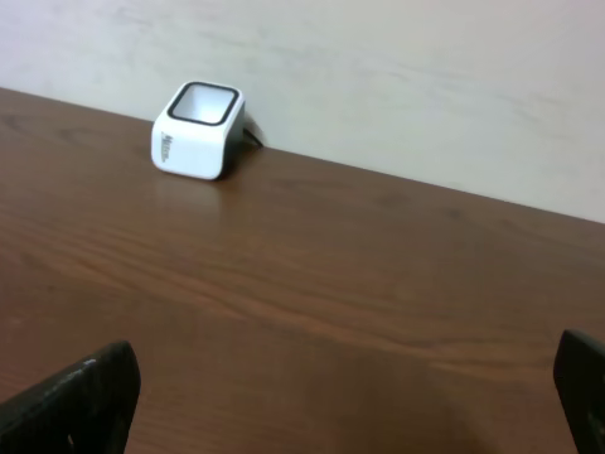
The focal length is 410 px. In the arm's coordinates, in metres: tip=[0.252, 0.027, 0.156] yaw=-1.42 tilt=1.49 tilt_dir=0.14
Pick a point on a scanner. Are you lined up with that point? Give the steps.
Scanner: pixel (198, 130)
Going straight down, the gripper lands: below the picture
Gap right in the picture ≈ -0.157 m
Gap up in the picture ≈ 0.406 m
Picture right, in the arm's axes = (cos(yaw), sin(yaw)) = (cos(-1.42), sin(-1.42)) = (0.150, -0.989)
Picture up, in the arm's axes = (-sin(yaw), cos(yaw)) = (0.989, 0.150)
Move = gap right × picture right + gap up × picture up = -0.157 × (0.150, -0.989) + 0.406 × (0.989, 0.150) = (0.378, 0.216) m
Goal = tip + move = (0.252, 0.027) + (0.378, 0.216) = (0.630, 0.243) m
Distance to move = √(0.378² + 0.216²) = 0.435 m
Lined up (within 0.02 m)? 0.435 ≥ 0.02, so no
